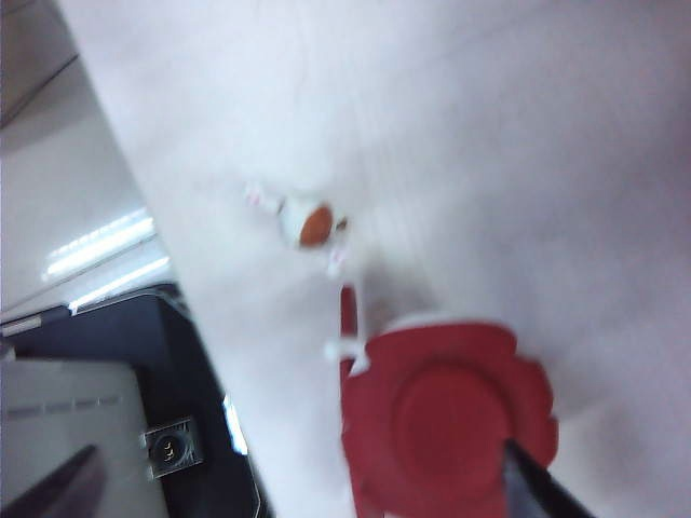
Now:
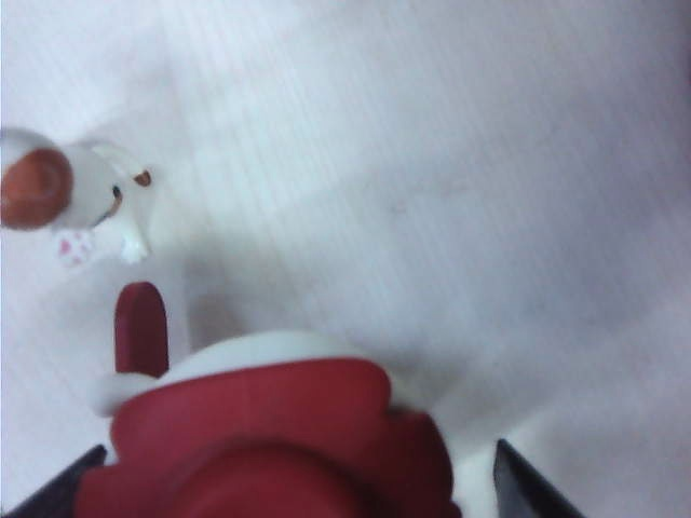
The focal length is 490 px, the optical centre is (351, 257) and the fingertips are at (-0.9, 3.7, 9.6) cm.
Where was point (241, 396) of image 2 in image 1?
[434, 337]
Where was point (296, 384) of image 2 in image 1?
[465, 333]
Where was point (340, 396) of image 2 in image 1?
[488, 341]
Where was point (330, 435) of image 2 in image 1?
[483, 360]
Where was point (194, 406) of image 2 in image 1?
[412, 340]
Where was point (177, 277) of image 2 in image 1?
[359, 287]
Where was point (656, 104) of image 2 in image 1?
out of view
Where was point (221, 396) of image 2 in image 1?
[426, 336]
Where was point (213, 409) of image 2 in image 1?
[422, 342]
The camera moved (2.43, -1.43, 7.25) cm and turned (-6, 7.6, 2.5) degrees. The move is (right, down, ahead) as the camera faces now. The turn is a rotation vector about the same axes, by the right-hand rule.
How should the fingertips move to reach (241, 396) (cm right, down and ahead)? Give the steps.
In image 1: (434, 337)
Lens distortion: small
Without the rotation = (434, 337) rotated by (6, -7.6, -2.5) degrees = (370, 282)
Disparity in x = 370 − 241 = 129 px
Pixels from centre = 370 − 351 = 19 px
Depth = (focal length × move right − pixels from centre × move ahead) ÷ disparity = (490 × 2.43 − 19 × 7.25) ÷ 129 = (1190.7 − 137.75) ÷ 129 = 1052.95 ÷ 129 = 8.2 cm
Right of the camera = (x − centre x) × depth ÷ focal length = (241 − 351) × 8.2 ÷ 490 = -1.8 cm
Down from the camera = (y − centre y) × depth ÷ focal length = (396 − 257) × 8.2 ÷ 490 = 2.3 cm
From the fingertips = (right, down, depth) − fingertips = (-1.8, 2.3, 8.2) − (-0.9, 3.7, 9.6) = (-0.9, -1.4, -1.4) cm
Between the fingers? no
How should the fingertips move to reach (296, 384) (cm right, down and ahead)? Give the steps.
In image 1: (465, 333)
Lens distortion: small
Without the rotation = (465, 333) rotated by (6, -7.6, -2.5) degrees = (399, 277)
Disparity in y = 277 − 384 = -107 px
Pixels from centre = 277 − 257 = 20 px
Depth = (focal length × move down − pixels from centre × move ahead) ÷ disparity = (490 × (-1.43) − 20 × 7.25) ÷ (-107) = (-700.7 − 145) ÷ (-107) = -845.7 ÷ (-107) = 7.9 cm
Right of the camera = (x − centre x) × depth ÷ focal length = (296 − 351) × 7.9 ÷ 490 = -0.9 cm
Down from the camera = (y − centre y) × depth ÷ focal length = (384 − 257) × 7.9 ÷ 490 = 2.0 cm
From the fingertips = (right, down, depth) − fingertips = (-0.9, 2.0, 7.9) − (-0.9, 3.7, 9.6) = (0.0, -1.7, -1.7) cm
Between the fingers? no
